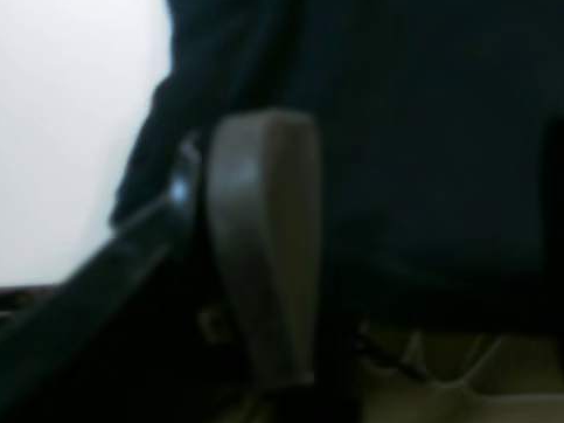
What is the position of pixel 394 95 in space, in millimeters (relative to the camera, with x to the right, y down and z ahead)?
(29, -30, 162)

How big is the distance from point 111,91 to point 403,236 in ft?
0.269

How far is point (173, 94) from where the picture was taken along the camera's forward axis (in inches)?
6.47

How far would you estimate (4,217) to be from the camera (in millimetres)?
180

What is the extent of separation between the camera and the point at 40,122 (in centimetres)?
17.8

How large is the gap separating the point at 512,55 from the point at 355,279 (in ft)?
0.233

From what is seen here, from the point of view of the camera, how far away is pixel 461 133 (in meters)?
0.160

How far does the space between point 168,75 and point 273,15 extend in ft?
0.098

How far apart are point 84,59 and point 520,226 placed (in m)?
0.118

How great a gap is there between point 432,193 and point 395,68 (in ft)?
0.110

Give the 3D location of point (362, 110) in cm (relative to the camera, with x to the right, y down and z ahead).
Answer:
(2.1, -2.6, 16.2)

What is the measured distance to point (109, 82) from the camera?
17.5 cm

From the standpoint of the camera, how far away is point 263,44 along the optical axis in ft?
0.524

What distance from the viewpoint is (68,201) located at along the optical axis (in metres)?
0.176

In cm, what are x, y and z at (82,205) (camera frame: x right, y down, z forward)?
(-4.8, -0.2, 17.5)

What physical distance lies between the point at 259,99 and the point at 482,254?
6.8 centimetres

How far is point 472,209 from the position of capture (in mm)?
158

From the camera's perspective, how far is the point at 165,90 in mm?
166
